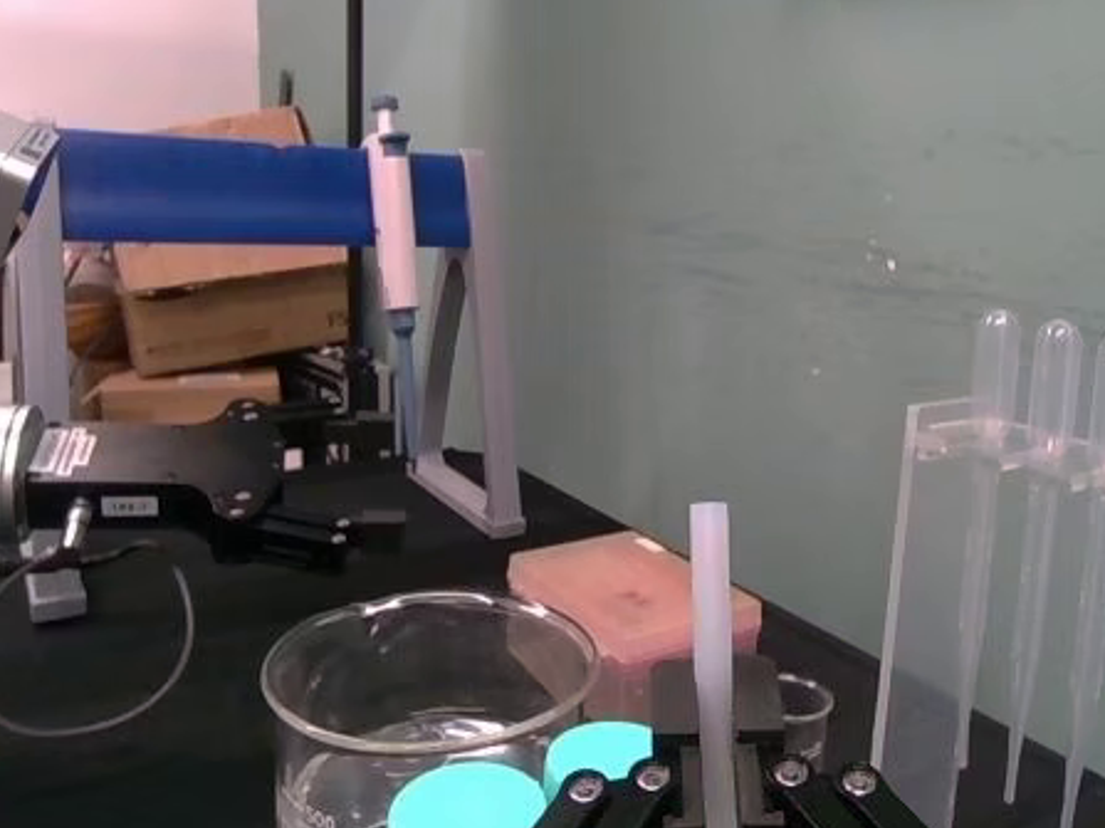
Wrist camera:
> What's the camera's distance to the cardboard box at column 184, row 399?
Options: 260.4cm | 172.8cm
172.8cm
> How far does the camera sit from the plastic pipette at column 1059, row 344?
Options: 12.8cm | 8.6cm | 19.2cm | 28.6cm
28.6cm
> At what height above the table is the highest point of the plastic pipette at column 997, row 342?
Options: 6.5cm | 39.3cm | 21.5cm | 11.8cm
21.5cm
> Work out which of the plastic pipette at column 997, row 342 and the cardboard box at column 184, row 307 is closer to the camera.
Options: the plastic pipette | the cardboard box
the plastic pipette
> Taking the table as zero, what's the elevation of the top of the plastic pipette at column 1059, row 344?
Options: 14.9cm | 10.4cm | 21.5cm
21.5cm
